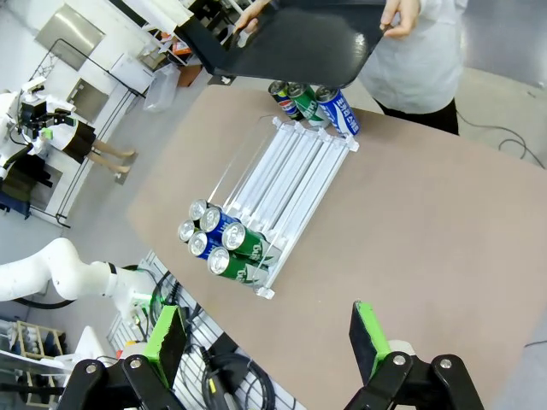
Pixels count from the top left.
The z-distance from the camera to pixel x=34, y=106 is 0.61 m.
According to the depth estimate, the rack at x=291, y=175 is 0.71 m from the camera.
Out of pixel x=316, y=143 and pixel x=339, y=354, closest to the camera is pixel x=339, y=354.
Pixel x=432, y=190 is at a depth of 0.52 m.
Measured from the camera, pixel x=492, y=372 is 0.36 m away.
